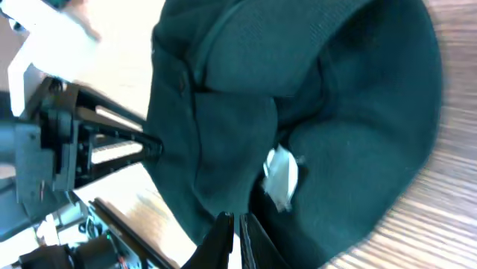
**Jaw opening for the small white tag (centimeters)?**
2.7 centimetres

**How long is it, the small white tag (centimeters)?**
5.4 centimetres

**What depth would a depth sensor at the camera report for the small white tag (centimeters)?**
18.9 centimetres

